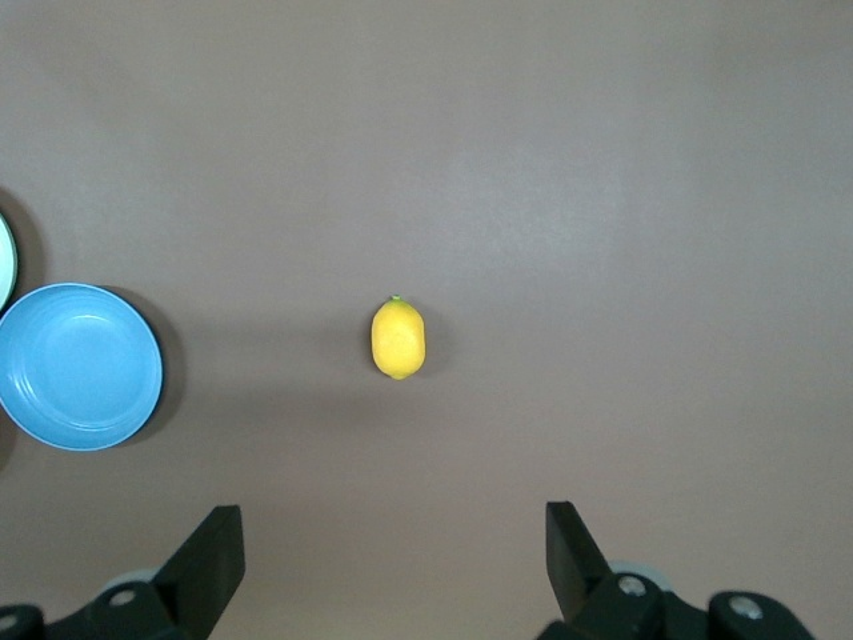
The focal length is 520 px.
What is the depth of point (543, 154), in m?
0.585
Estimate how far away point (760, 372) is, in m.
0.609
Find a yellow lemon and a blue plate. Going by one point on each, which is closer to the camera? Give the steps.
Yellow lemon: at (397, 339), depth ≈ 54.2 cm
Blue plate: at (79, 366), depth ≈ 60.2 cm
Comparison: 54.2 < 60.2
Closer: yellow lemon
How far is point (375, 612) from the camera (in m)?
0.646
